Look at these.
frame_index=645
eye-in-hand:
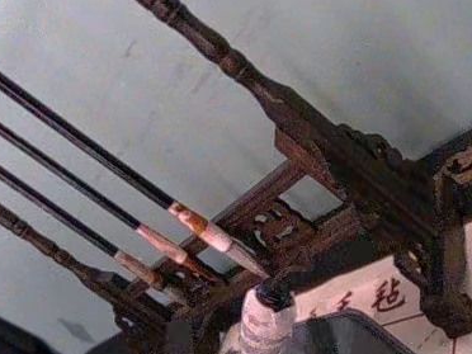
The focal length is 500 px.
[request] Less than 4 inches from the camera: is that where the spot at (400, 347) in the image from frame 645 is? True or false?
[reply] False
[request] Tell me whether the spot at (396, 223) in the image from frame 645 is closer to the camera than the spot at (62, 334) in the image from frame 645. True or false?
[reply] True
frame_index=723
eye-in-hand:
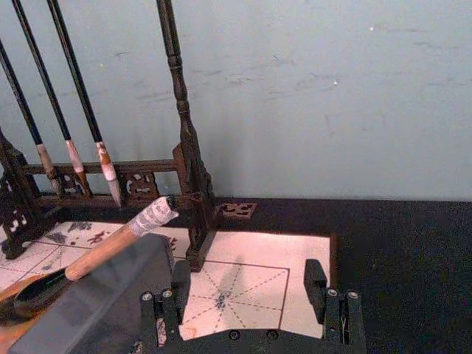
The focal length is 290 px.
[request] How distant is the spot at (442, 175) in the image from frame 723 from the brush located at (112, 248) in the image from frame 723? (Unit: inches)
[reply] As the crow flies, the brush located at (112, 248) in the image from frame 723 to the spot at (442, 175) in the image from frame 723 is 14.6 inches.
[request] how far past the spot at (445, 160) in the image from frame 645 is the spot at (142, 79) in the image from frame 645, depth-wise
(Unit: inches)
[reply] With the spot at (445, 160) in the image from frame 645 set to zero depth, the spot at (142, 79) in the image from frame 645 sits at 2.7 inches.
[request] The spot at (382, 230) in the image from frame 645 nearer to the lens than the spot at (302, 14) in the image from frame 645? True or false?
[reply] True
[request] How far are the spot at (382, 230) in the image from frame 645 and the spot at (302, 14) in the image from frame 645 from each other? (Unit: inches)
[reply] The estimated distance from the spot at (302, 14) in the image from frame 645 to the spot at (382, 230) in the image from frame 645 is 6.4 inches.
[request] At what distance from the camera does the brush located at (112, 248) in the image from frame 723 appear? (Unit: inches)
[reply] Looking through the camera, the brush located at (112, 248) in the image from frame 723 is about 7.8 inches away.
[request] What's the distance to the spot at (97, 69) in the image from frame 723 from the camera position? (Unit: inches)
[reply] The spot at (97, 69) in the image from frame 723 is at a depth of 16.3 inches.
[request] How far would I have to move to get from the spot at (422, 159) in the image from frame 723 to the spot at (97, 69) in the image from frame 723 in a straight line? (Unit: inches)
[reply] As the crow flies, the spot at (422, 159) in the image from frame 723 to the spot at (97, 69) in the image from frame 723 is 17.7 inches.
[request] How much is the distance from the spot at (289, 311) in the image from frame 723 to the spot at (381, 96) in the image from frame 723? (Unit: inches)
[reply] The estimated distance from the spot at (381, 96) in the image from frame 723 to the spot at (289, 311) in the image from frame 723 is 10.0 inches.
